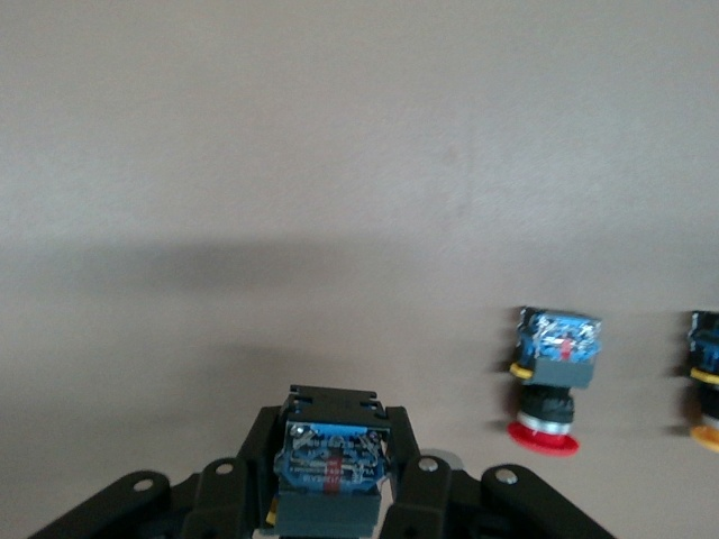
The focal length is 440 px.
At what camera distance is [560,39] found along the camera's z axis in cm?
23.7

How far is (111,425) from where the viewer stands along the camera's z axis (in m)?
0.262

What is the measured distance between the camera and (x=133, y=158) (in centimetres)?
24.5

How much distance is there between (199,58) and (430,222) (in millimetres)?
158

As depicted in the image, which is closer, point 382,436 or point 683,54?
point 382,436

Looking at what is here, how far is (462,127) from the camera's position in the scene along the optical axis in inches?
9.57

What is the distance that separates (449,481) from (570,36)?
9.47 inches

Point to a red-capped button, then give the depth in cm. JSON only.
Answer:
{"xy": [551, 376], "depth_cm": 23.0}

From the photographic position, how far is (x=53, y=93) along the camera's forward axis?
9.46 inches

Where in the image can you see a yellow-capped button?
(706,376)

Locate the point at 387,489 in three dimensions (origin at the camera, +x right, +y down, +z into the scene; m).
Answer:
(0.012, 0.106, 0.211)

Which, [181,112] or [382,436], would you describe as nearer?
[382,436]

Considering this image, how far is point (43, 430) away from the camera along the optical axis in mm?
262

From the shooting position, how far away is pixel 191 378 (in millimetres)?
259

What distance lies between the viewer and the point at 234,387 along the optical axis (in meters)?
0.260

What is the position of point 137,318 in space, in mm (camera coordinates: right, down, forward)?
(-133, 28, 255)

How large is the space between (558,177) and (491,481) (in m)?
0.192

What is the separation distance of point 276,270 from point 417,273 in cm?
8.1
